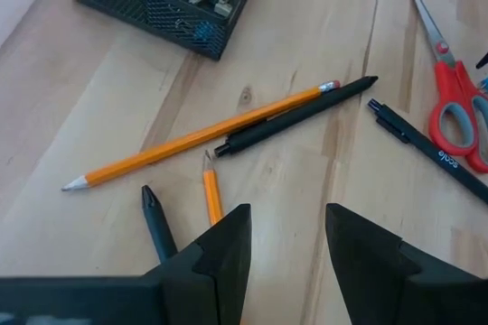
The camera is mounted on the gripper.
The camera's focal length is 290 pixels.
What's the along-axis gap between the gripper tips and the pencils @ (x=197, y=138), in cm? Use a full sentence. Along the gripper's pointing direction, the pencils @ (x=197, y=138) lies ahead of the fingertips by 7.2 centimeters.
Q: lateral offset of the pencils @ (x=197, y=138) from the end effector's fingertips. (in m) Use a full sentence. In the left-right direction, the pencils @ (x=197, y=138) is displaced from the claw by 0.049 meters left.
